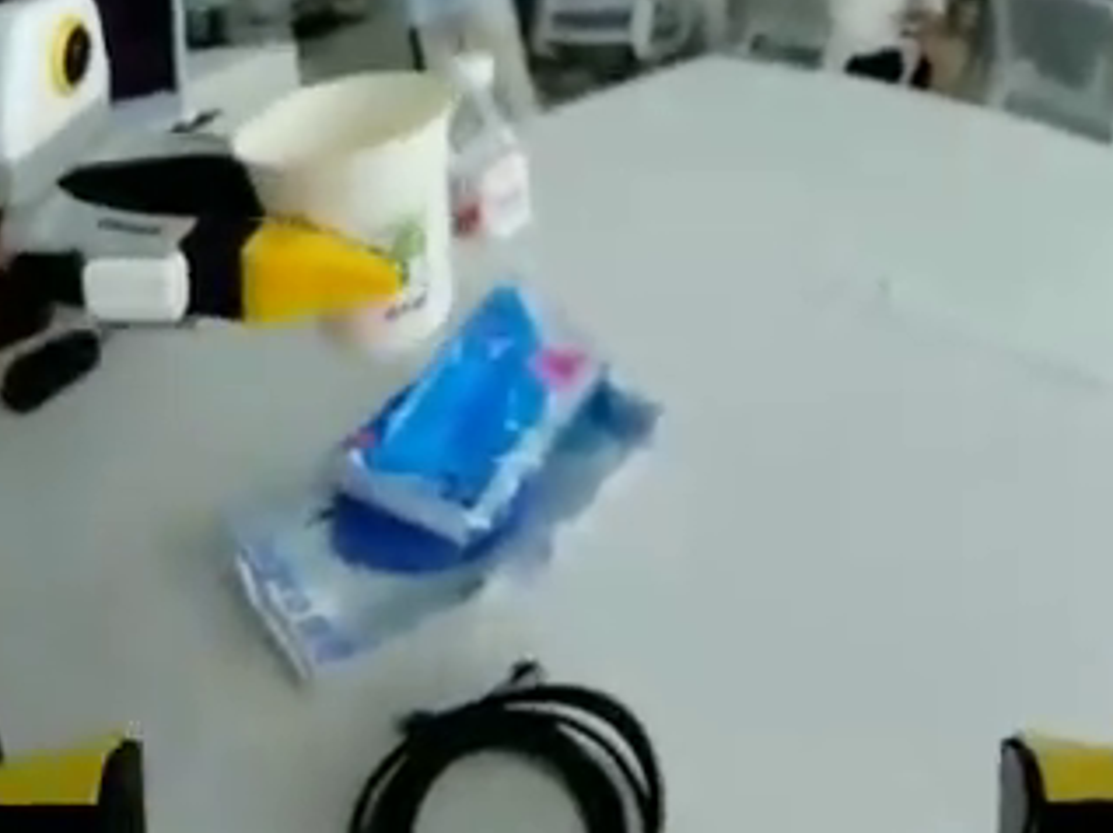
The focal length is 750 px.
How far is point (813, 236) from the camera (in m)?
0.551
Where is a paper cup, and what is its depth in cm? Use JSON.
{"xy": [344, 159], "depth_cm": 19.6}
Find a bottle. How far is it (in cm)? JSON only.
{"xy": [491, 194], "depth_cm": 43.8}
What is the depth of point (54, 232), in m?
0.181
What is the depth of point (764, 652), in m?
0.282
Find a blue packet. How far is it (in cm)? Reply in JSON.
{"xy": [453, 449], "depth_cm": 35.1}
